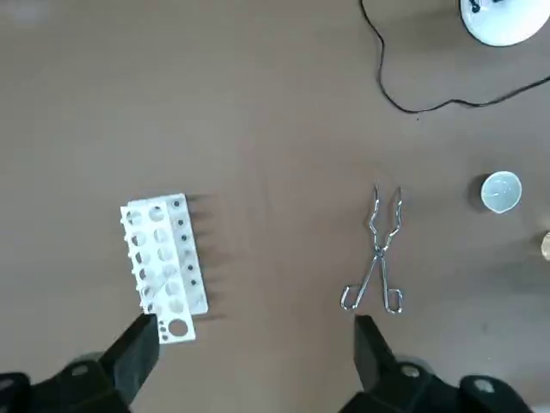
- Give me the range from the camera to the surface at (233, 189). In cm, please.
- 57.3 cm
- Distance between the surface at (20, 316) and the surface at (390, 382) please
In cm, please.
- 75.4 cm
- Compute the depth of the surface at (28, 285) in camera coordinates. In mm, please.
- 611 mm
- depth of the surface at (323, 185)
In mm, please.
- 568 mm
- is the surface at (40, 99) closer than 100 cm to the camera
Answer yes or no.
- yes
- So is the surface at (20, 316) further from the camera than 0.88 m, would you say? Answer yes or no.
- no
